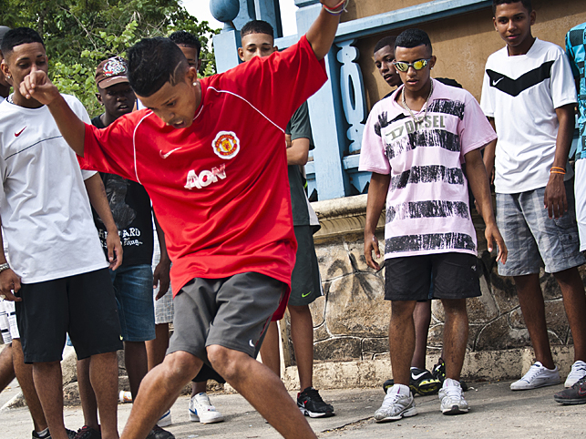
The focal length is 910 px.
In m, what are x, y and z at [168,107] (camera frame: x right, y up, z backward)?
(-0.43, 0.38, -3.10)

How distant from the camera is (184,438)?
16.5ft

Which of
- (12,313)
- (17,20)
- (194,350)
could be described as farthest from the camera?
(17,20)

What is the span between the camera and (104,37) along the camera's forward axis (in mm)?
17467

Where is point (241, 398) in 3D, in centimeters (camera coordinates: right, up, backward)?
(-38, -132, -662)

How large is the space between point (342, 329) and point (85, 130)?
363 cm

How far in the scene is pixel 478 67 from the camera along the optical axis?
6.70m

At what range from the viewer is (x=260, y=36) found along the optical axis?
5524mm

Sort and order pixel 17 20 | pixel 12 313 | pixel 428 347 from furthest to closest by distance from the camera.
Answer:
pixel 17 20, pixel 428 347, pixel 12 313

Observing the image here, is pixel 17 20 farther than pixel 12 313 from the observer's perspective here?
Yes

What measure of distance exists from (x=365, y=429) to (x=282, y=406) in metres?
1.90

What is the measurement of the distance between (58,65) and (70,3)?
4142 millimetres

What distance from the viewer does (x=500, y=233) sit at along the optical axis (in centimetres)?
559

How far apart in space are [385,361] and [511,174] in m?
1.63

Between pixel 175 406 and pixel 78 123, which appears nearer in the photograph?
pixel 78 123

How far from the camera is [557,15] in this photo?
6404mm

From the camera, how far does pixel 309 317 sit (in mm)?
5508

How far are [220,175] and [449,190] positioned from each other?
93.1 inches

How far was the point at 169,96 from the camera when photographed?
3053 mm

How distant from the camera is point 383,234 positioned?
6.36m

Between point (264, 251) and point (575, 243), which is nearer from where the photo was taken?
point (264, 251)

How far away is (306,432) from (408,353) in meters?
2.25

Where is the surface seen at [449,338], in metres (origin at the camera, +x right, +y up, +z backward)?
(0.90, -0.68, -5.21)
